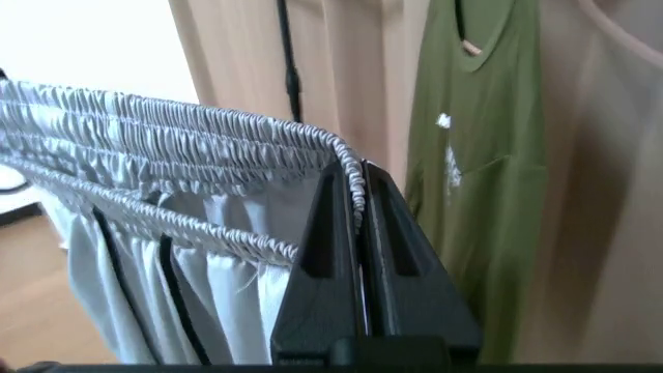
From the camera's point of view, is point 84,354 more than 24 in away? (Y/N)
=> Y.
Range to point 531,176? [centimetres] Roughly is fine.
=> About 24 cm.
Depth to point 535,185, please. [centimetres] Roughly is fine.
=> About 24 cm.
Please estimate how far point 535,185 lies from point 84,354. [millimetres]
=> About 1528 mm.
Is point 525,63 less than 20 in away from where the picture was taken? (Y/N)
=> Y.
